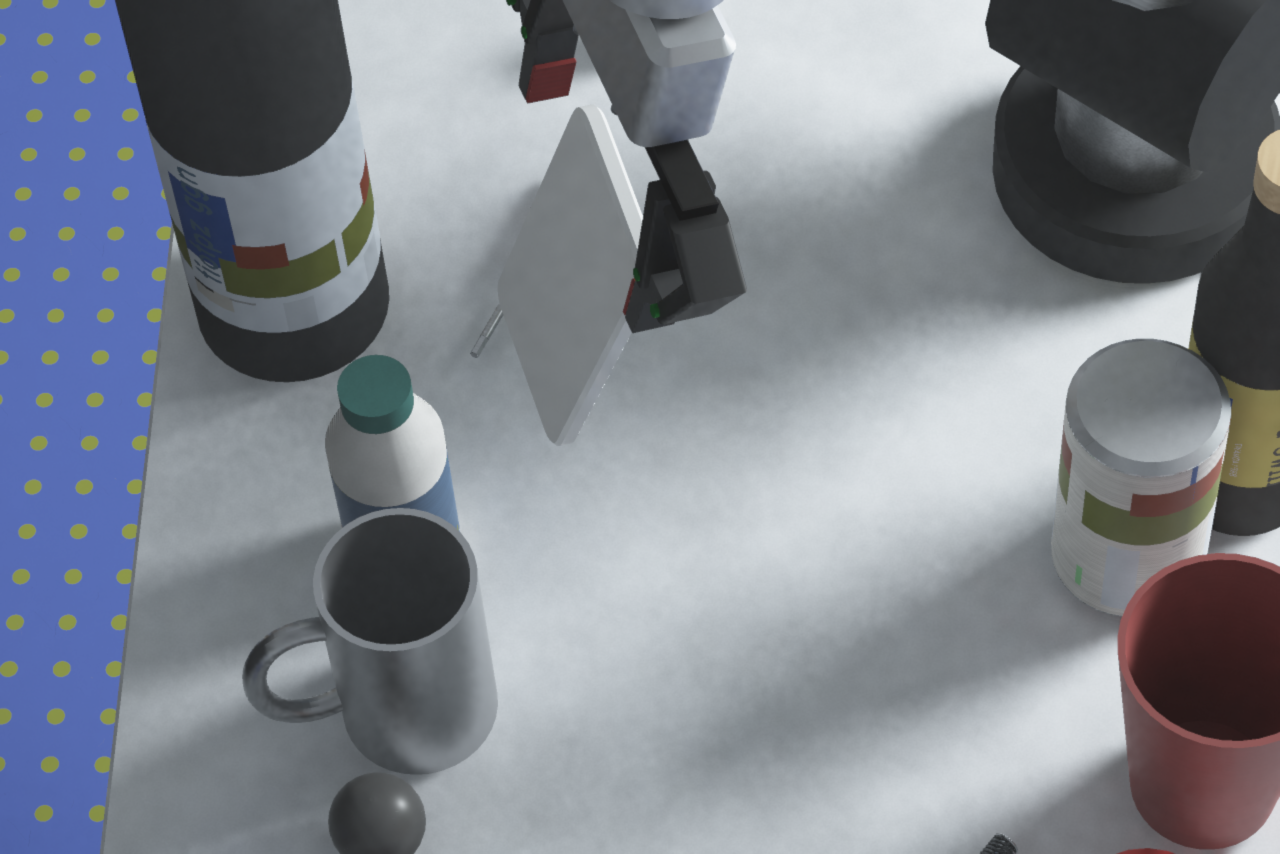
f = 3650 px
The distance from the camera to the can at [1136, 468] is 1.45 m.
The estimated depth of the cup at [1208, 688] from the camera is 1.50 m.
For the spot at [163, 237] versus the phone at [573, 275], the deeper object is the spot at [163, 237].
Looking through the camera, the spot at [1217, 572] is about 1.44 m away.
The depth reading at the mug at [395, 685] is 1.46 m.
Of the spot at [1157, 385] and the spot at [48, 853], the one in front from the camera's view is the spot at [1157, 385].
